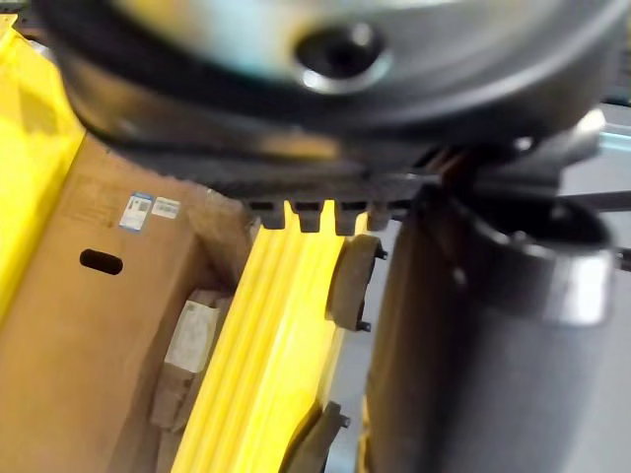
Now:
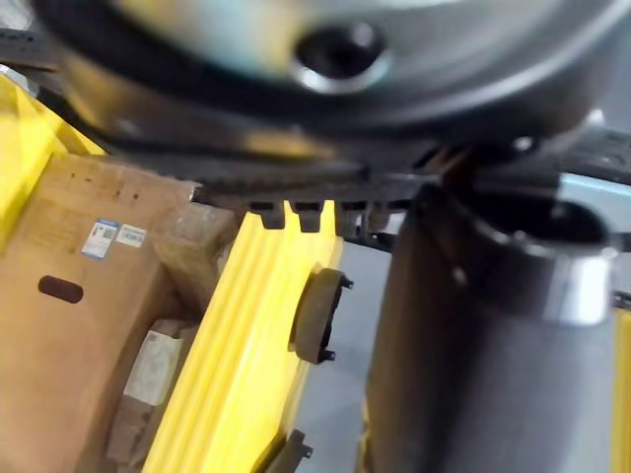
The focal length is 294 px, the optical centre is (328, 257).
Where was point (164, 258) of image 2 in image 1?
[198, 229]
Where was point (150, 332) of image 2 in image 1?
[188, 302]
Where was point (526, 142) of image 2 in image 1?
on the gripper
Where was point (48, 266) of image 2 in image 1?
[88, 240]
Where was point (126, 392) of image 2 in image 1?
[167, 360]
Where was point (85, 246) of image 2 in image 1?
[122, 220]
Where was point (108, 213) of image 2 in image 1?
[143, 187]
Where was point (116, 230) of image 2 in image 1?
[151, 203]
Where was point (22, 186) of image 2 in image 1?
[60, 163]
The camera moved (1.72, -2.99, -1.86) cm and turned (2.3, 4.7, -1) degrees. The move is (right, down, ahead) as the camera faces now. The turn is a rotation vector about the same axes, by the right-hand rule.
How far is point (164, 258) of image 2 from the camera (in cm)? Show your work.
Match in image 1: (198, 229)
Lens distortion: small
With the camera's turn undone = (198, 229) rotated by (-2.3, -4.7, 1) degrees = (169, 237)
Disparity in y = 237 - 258 = -21 px
Pixels from centre = 237 - 257 = -20 px
Depth = (focal length * move down - pixels from centre * move ahead) / disparity = (294 * (-2.99) - (-20) * (-1.86)) / (-21) = (-879.06 - 37.2) / (-21) = -916.26 / (-21) = 43.6 cm
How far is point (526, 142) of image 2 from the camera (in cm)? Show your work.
Match in image 1: it moves with the camera, so can't triangulate
Depth by eye ≈ 5.2 cm
